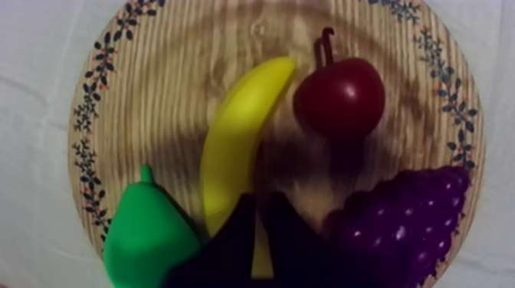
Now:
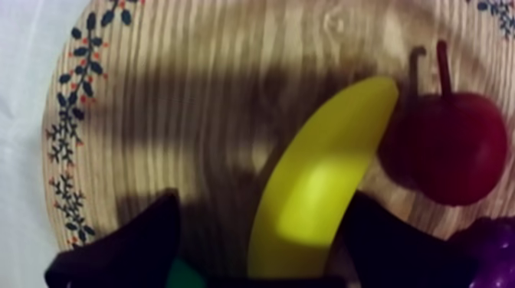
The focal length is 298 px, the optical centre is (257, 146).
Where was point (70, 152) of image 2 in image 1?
[89, 123]
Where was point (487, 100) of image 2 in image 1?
[361, 60]
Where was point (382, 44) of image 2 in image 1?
[292, 39]
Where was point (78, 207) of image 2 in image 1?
[91, 163]
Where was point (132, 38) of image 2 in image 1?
[132, 47]
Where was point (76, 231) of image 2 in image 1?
[87, 183]
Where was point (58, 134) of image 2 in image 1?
[82, 111]
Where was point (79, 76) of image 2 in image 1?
[98, 73]
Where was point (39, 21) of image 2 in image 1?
[70, 39]
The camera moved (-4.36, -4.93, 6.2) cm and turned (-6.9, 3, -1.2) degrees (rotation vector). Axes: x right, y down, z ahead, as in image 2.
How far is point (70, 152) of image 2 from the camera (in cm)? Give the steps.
In image 1: (89, 123)
Lens distortion: too large to triangulate
Depth ≈ 13.8 cm
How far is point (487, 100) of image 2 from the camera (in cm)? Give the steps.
In image 1: (361, 60)
Lens distortion: too large to triangulate
Depth ≈ 9.7 cm
